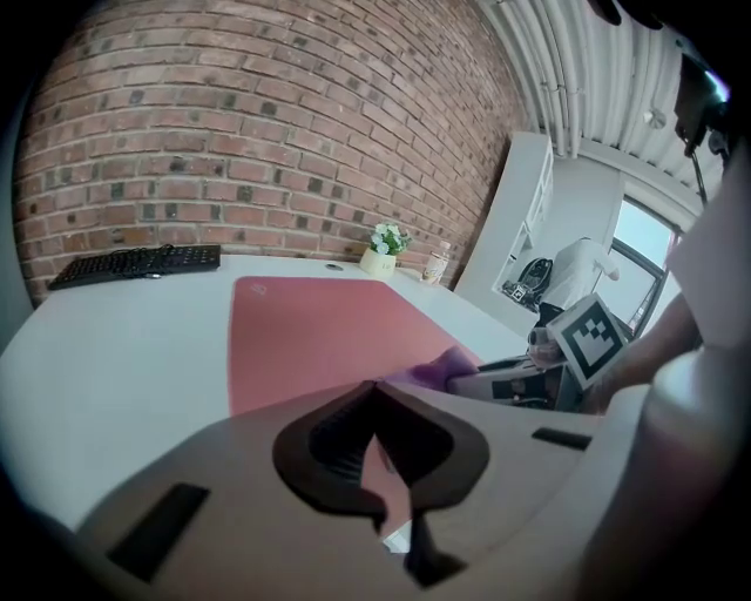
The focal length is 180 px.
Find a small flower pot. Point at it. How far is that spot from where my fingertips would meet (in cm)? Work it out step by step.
Where the fingertips would meet: at (386, 379), depth ~ 11.0 cm
Small flower pot: at (379, 265), depth ~ 58.8 cm
Ahead = object depth - fingertip depth = 58.8 - 11.0 = 47.8 cm
Right of the fingertips ~ 1.0 cm
Down from the fingertips ~ -16.1 cm
Total distance = sqrt(ahead**2 + right**2 + down**2) = sqrt(47.8**2 + 1.0**2 + (-16.1)**2) = 50.4 cm
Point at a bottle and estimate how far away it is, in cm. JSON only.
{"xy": [434, 270], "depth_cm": 65.0}
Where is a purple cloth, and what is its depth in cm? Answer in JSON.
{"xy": [452, 364], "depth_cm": 19.5}
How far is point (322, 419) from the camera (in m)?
0.064
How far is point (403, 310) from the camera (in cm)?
42.1
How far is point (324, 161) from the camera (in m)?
0.438
